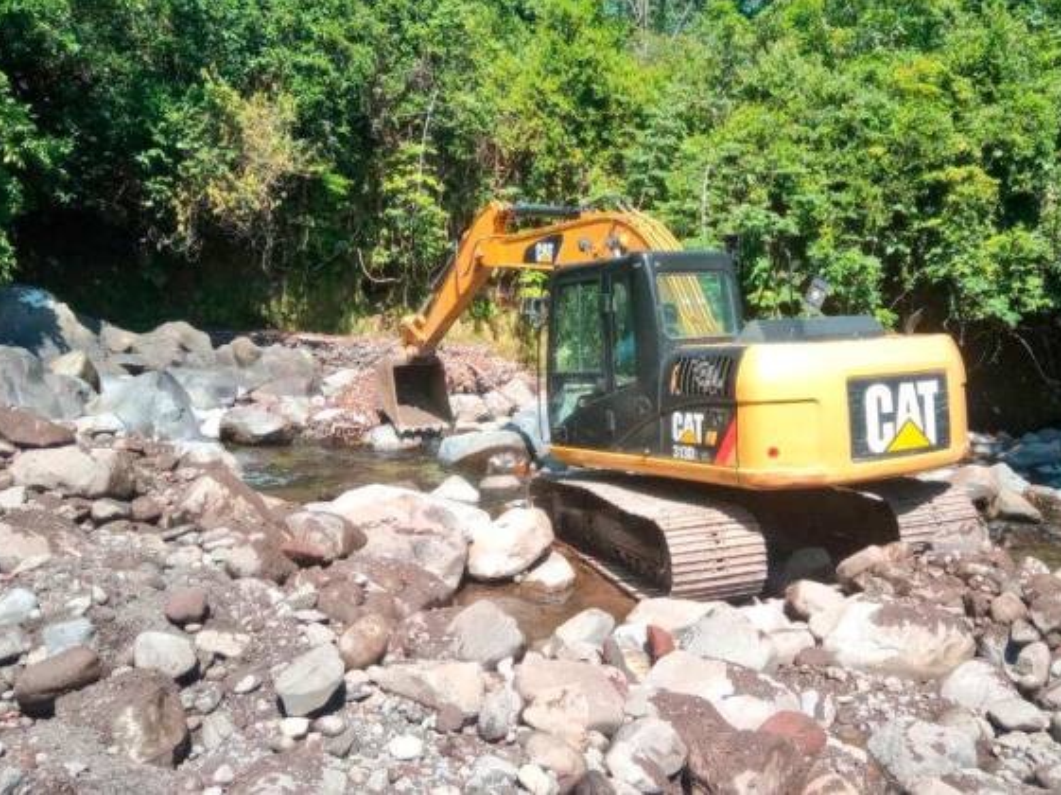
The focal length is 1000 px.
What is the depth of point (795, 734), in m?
4.086
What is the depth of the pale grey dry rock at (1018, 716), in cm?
441.0
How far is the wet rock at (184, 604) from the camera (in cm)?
441.0
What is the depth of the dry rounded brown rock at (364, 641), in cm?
440.2
